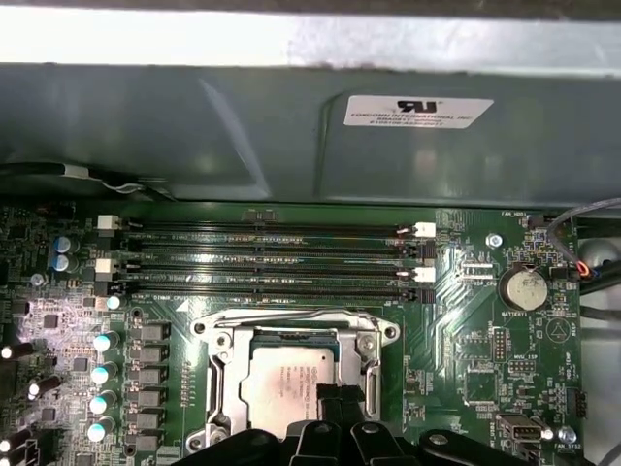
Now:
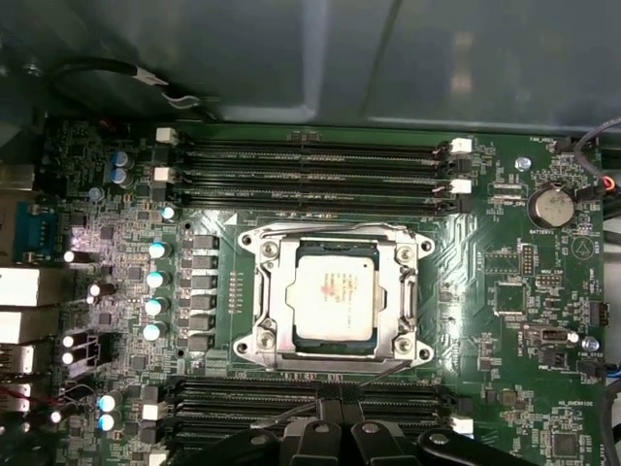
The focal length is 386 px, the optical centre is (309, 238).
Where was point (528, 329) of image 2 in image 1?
[500, 420]
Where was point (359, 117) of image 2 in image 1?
[316, 197]
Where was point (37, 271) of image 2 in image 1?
out of view
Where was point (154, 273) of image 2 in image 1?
[100, 367]
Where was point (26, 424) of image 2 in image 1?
out of view
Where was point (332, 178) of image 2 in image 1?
[289, 260]
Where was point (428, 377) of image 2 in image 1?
out of view
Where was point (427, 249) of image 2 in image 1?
[391, 335]
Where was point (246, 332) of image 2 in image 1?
[199, 427]
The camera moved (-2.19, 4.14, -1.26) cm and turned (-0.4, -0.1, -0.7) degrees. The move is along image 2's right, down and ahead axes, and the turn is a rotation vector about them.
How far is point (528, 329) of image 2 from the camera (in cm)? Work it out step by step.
Same point in image 1: (500, 420)
Lens distortion: small
With the camera's turn undone = (500, 420) rotated by (0.4, 0.1, 0.7) degrees = (498, 419)
Parallax in y = 419 - 329 = 90 px
Pixels from centre = 419 - 238 = 181 px
Depth = (focal length × move down - pixels from centre × move ahead) / parallax = (386 × 4.14 - 181 × (-1.26)) / 90 = (1598.04 - (-228.06)) / 90 = 1826.1 / 90 = 20.3 cm
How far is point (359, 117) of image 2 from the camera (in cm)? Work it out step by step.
Same point in image 1: (316, 197)
Lens distortion: small
With the camera's turn undone = (316, 197) rotated by (0.4, 0.1, 0.7) degrees = (317, 194)
Parallax in y = 194 - 117 = 77 px
Pixels from centre = 194 - 238 = -44 px
Depth = (focal length × move down - pixels from centre × move ahead) / parallax = (386 × 4.14 - (-44) × (-1.26)) / 77 = (1598.04 - 55.44) / 77 = 1542.6 / 77 = 20.0 cm
